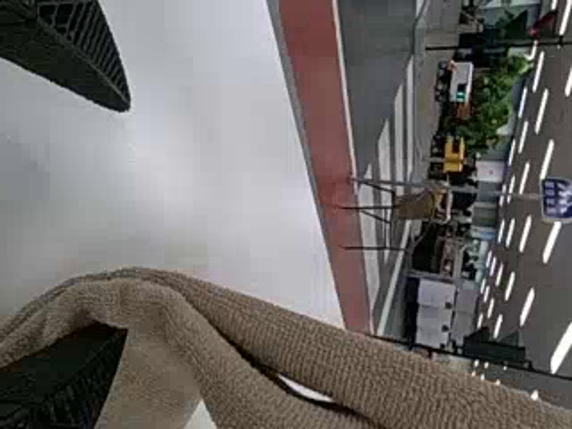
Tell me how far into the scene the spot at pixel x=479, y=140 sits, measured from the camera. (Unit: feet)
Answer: 27.5 ft
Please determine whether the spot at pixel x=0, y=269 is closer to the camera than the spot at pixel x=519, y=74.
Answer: Yes
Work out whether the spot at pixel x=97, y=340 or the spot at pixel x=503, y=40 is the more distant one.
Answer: The spot at pixel x=503, y=40
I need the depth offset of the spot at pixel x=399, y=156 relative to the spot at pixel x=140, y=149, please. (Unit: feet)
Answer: 16.8 ft
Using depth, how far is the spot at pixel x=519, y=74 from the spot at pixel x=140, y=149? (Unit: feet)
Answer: 32.3 ft
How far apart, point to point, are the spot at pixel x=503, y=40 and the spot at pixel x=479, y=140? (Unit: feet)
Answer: 8.3 ft
